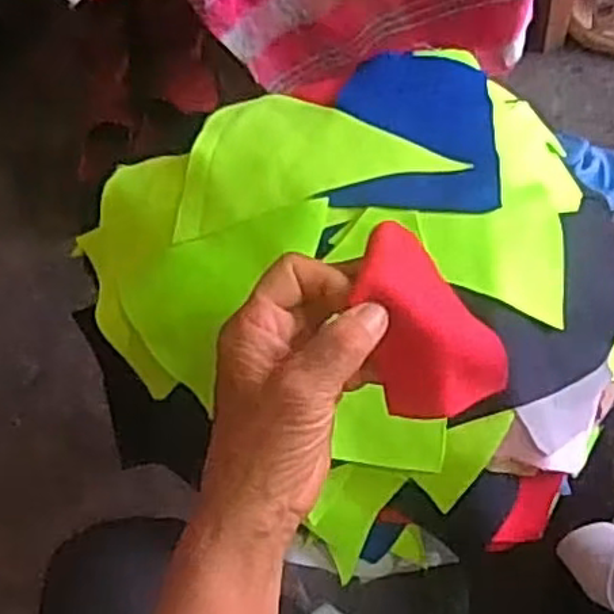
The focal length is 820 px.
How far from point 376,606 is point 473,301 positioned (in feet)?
1.463

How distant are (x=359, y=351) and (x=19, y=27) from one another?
3.186 ft

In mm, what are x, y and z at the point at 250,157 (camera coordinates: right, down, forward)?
(-34, -96, 544)

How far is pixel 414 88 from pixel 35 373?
2.100 ft

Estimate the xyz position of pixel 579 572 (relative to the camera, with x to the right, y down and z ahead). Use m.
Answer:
(0.161, 0.157, 0.465)

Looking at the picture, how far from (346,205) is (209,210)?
89 millimetres

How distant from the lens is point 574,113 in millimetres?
1108

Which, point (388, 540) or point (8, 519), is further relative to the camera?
point (8, 519)

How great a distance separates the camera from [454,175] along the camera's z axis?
0.521 m

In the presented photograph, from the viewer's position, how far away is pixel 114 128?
1.089 metres

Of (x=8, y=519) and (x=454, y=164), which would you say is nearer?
(x=454, y=164)

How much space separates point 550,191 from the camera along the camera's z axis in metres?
0.520

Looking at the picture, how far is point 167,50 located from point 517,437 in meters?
0.908

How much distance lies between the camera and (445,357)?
0.367 meters

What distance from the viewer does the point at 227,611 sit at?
343mm

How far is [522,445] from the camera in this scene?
483 mm

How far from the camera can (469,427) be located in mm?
483

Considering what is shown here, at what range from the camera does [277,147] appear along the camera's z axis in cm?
54.4

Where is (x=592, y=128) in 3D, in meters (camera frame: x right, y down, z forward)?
(0.394, -0.246, 1.096)

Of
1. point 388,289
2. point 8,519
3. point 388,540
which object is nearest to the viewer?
point 388,289

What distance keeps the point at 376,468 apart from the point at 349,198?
16.8 centimetres

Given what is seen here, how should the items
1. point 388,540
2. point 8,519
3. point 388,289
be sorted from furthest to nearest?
1. point 8,519
2. point 388,540
3. point 388,289
